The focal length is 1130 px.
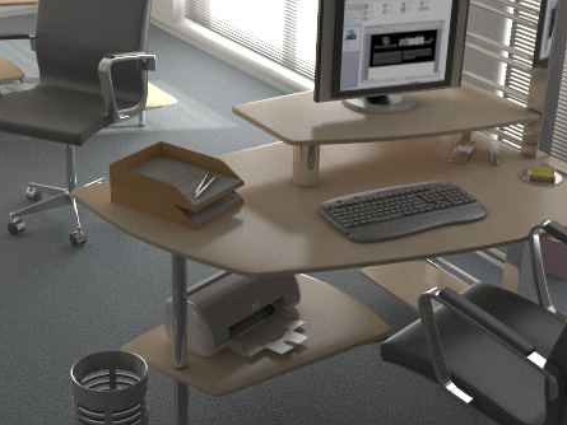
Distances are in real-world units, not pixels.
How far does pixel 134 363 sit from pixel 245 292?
43cm

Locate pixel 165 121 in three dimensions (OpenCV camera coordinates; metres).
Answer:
(-0.61, -0.47, 5.88)

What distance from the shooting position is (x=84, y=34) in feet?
15.3

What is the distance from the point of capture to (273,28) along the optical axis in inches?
254

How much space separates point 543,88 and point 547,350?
37.8 inches

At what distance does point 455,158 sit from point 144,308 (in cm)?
130

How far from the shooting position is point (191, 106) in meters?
6.10

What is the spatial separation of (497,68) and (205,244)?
7.80 ft

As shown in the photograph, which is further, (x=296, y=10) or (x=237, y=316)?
(x=296, y=10)

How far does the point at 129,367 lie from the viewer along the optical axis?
326 centimetres

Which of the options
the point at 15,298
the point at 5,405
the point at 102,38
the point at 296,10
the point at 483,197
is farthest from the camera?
the point at 296,10

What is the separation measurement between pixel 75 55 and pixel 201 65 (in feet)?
6.71

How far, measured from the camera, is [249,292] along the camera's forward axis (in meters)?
3.48

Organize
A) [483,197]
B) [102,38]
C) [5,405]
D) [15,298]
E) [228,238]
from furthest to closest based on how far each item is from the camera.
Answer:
[102,38] > [15,298] > [5,405] > [483,197] > [228,238]

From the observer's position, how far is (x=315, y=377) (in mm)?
3798

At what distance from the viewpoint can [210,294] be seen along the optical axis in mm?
3412

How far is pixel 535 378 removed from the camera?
9.58 ft

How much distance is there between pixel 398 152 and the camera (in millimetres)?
3699

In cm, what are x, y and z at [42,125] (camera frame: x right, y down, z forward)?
(-90, -33, 433)

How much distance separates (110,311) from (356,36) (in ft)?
4.67

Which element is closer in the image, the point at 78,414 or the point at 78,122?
the point at 78,414

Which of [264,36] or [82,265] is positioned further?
[264,36]

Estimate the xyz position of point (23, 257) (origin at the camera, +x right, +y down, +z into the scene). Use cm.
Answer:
(-102, 18, 450)
